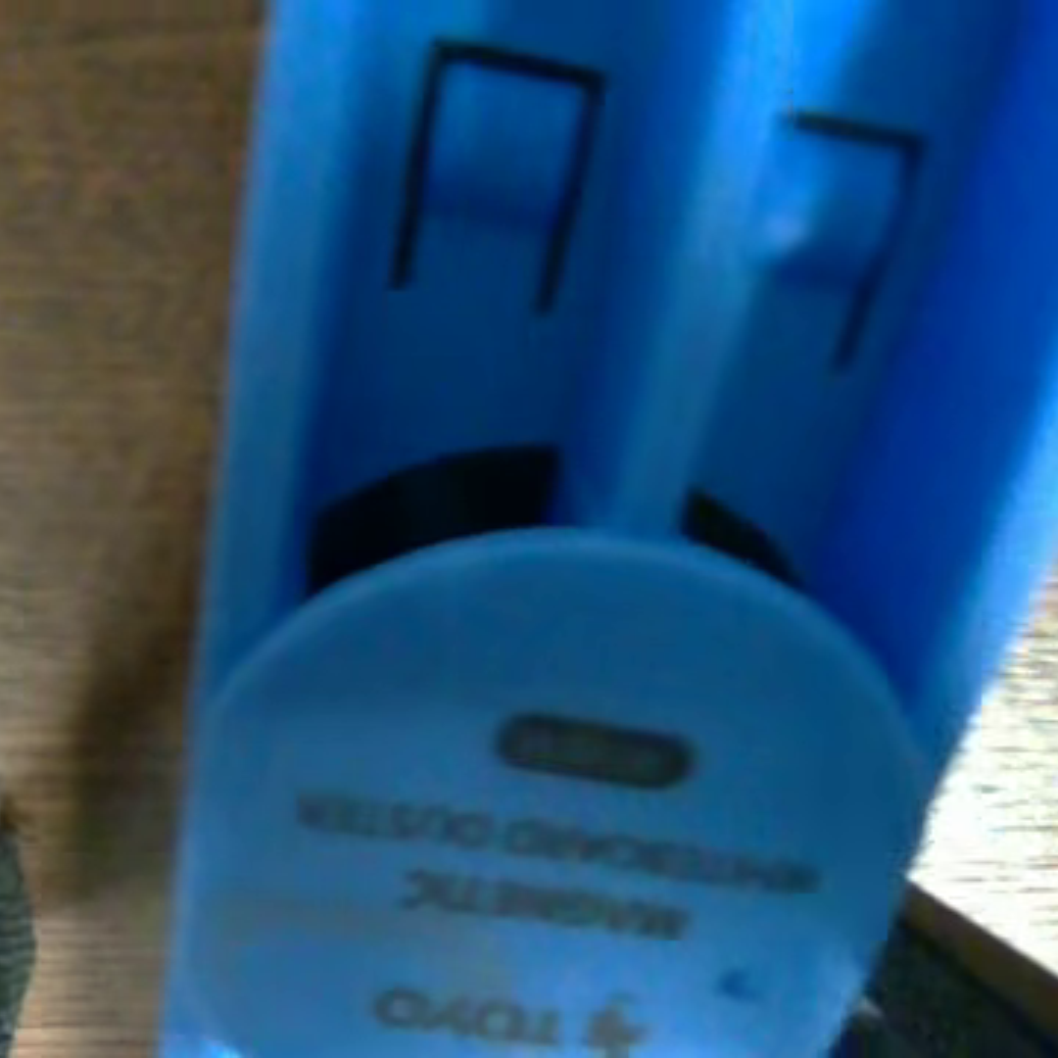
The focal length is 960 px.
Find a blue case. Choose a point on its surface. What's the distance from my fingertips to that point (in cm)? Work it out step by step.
Where the fingertips would meet: at (406, 876), depth ≈ 9.5 cm
Blue case: at (706, 265), depth ≈ 5.6 cm
Forward = object depth - fingertip depth = 5.6 - 9.5 = -3.9 cm
Right of the fingertips ≈ 1.8 cm
Down from the fingertips ≈ -5.0 cm
Distance = sqrt(forward^2 + right^2 + down^2) = sqrt((-3.9)^2 + 1.8^2 + (-5.0)^2) = 6.6 cm
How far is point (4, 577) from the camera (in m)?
0.087
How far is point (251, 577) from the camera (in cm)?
6.3
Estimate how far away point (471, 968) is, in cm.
6.8
